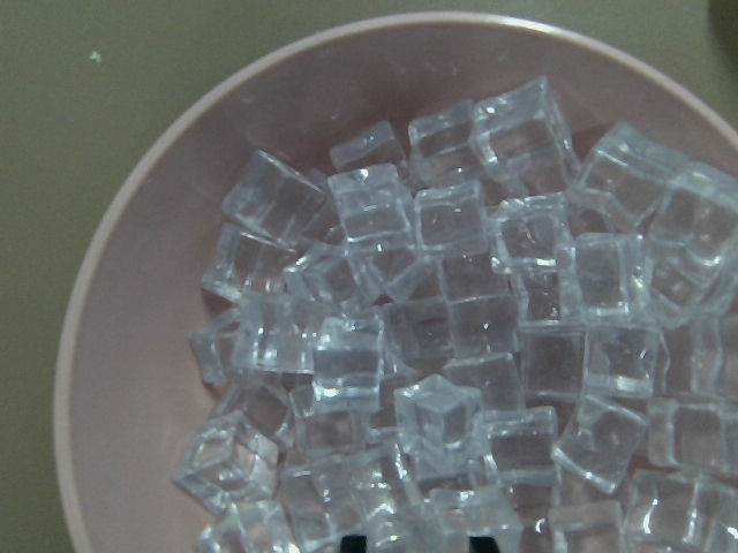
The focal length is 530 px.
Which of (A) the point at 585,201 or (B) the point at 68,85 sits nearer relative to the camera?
(A) the point at 585,201

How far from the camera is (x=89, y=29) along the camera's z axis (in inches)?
10.14

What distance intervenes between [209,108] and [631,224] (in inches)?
5.06

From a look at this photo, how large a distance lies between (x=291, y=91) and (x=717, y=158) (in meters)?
0.124

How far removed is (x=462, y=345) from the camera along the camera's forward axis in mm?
181

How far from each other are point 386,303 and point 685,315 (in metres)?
0.091

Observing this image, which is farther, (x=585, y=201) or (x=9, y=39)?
(x=9, y=39)

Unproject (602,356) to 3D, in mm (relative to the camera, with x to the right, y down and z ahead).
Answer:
(73, 26, 167)

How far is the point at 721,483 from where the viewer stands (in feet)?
0.498

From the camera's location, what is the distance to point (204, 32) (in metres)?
0.258

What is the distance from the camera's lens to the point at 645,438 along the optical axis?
0.164 meters

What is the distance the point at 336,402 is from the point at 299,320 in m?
0.028

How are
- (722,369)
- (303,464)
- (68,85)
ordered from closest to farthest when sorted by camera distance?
1. (722,369)
2. (303,464)
3. (68,85)

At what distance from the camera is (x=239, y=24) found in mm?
260

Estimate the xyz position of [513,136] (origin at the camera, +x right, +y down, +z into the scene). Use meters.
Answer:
(0.045, -0.043, 0.166)

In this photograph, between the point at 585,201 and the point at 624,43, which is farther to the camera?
the point at 624,43

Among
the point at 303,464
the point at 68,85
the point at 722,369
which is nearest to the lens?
the point at 722,369

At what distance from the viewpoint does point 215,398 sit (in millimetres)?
187

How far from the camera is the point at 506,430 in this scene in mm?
175

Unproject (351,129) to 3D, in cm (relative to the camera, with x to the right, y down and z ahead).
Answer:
(-0.7, -5.0, 18.5)

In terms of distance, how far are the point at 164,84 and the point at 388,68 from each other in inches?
5.49

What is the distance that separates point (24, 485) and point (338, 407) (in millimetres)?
149

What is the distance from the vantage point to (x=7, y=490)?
216mm
